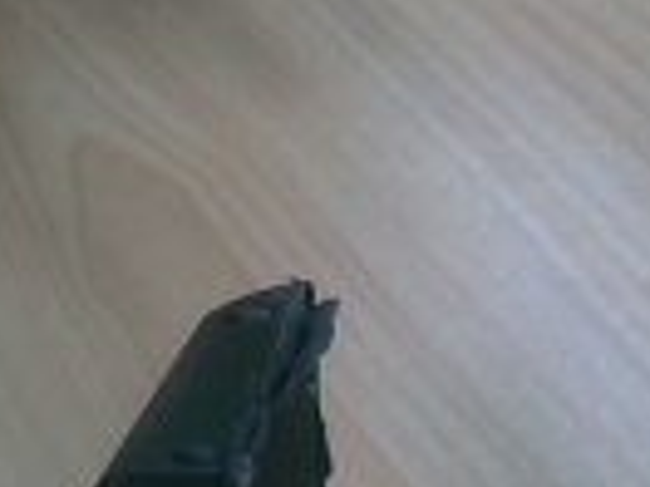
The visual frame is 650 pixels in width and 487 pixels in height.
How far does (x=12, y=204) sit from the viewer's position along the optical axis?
8.13 inches

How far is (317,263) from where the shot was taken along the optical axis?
18.3 centimetres

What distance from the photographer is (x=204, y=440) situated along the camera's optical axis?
7.3 centimetres

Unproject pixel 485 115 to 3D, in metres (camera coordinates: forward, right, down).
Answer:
(0.191, 0.029, -0.023)

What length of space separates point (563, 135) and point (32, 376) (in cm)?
9.9

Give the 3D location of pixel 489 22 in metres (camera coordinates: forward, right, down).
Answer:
(0.202, 0.032, -0.042)

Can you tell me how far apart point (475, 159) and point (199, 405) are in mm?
117

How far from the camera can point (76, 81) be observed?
219 mm

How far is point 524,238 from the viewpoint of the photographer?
175 millimetres

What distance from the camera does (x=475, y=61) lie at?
198mm

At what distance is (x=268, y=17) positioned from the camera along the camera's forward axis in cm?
21.6

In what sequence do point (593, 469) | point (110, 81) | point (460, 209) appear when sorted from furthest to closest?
point (110, 81)
point (460, 209)
point (593, 469)

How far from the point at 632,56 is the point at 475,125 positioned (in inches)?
1.24

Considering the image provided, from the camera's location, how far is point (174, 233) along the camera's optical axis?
0.194m

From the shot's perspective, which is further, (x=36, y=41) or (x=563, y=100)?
(x=36, y=41)

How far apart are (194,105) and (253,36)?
0.061ft

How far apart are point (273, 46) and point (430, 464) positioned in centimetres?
9.2

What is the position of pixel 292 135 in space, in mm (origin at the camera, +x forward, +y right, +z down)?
(199, -5, -19)

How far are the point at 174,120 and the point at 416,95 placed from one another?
0.046 m

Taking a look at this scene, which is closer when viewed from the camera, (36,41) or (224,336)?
(224,336)

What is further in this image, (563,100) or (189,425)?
(563,100)

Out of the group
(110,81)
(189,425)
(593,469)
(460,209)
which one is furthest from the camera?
(110,81)

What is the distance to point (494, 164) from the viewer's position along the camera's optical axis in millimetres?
185
